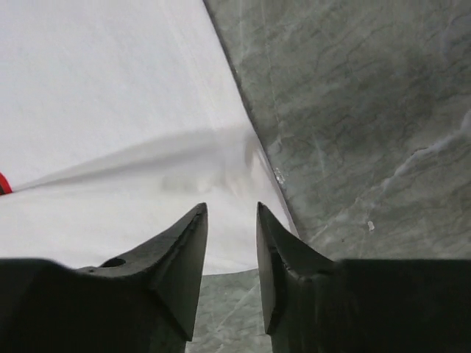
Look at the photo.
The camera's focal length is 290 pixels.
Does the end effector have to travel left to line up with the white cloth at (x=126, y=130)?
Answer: Yes.
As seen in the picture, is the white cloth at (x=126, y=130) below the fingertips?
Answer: No.
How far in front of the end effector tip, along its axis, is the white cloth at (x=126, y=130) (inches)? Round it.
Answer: 3
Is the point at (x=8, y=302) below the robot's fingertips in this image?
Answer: Yes.
